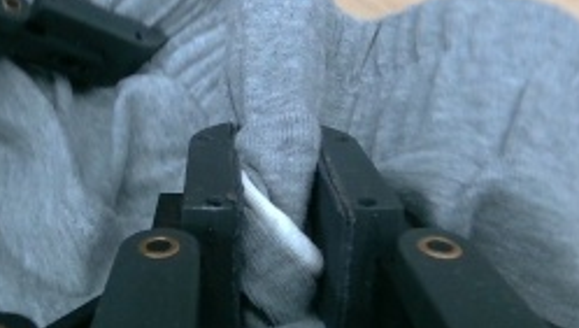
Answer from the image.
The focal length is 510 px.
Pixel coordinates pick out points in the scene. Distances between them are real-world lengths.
The point at (15, 22) lies at a distance from the point at (573, 84) of about 0.131 metres.
The point at (533, 52) and the point at (368, 17) are 0.061 metres apart.
From the lens, the point at (56, 52) is about 0.118 metres away.
The z-distance from the camera to the point at (510, 82) is 0.117 metres.
The point at (368, 17) lies at roughly 0.174 metres from the camera.
Measured from the camera, the closer of the point at (356, 82) and the point at (15, 22) is the point at (15, 22).
The distance between the lens and the point at (533, 52) is 0.127 metres.
